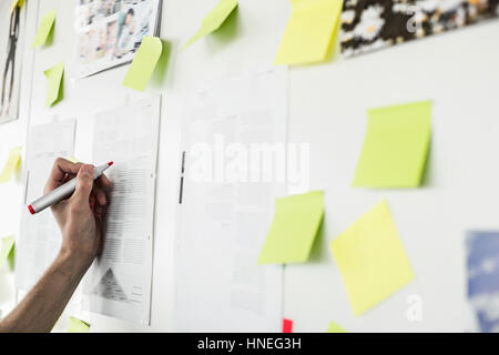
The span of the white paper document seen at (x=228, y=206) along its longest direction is 28.1cm.
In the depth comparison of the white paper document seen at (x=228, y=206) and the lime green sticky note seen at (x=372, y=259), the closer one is the lime green sticky note.
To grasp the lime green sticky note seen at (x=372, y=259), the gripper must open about 7.0cm.
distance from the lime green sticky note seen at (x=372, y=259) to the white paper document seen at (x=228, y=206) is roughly 17.7cm
